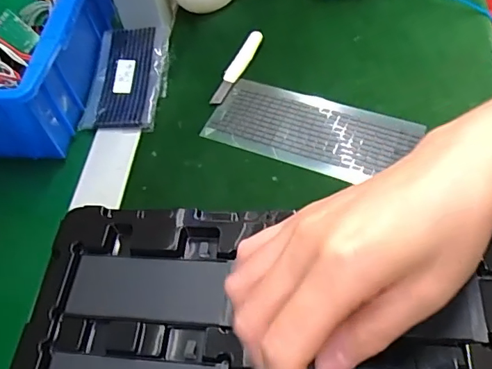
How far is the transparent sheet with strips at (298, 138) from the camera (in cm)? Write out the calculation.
Opposite edges: (216, 108), (401, 158)
True span: about 15.5 cm
Span in pixels = sqrt((401 - 216)^2 + (158 - 108)^2) = 192 px
Focal length: about 490 px
Depth = focal length * true span / span in pixels = 490 * 15.5 / 192 = 39.6 cm
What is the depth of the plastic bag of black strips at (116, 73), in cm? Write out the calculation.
Opposite edges: (135, 28), (115, 128)
True span: about 9.1 cm
Span in pixels = sqrt((135 - 115)^2 + (128 - 28)^2) = 102 px
Depth = focal length * true span / span in pixels = 490 * 9.1 / 102 = 43.7 cm
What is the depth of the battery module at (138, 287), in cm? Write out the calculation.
Opposite edges: (68, 297), (230, 306)
True span: about 9.2 cm
Span in pixels = sqrt((230 - 68)^2 + (306 - 297)^2) = 162 px
Depth = focal length * true span / span in pixels = 490 * 9.2 / 162 = 27.8 cm
